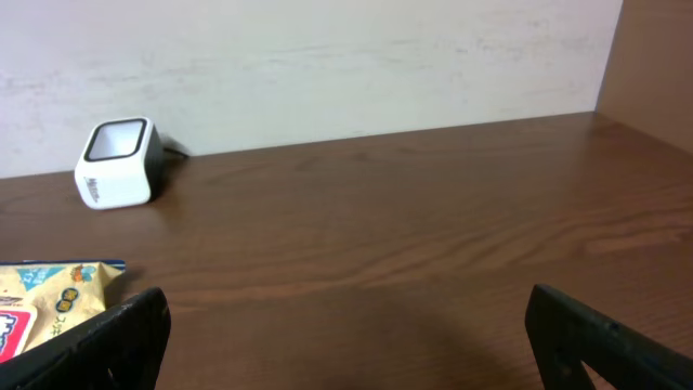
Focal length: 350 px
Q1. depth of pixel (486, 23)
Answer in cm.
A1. It's about 52.8cm away.

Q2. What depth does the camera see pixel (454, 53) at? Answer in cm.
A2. Approximately 54.6cm.

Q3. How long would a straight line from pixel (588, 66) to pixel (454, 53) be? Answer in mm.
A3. Straight line: 236mm.

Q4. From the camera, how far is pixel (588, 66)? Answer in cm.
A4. Maybe 57.8cm.

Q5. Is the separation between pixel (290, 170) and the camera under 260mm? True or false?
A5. False

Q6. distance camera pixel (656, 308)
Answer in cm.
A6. It's about 27.6cm away.

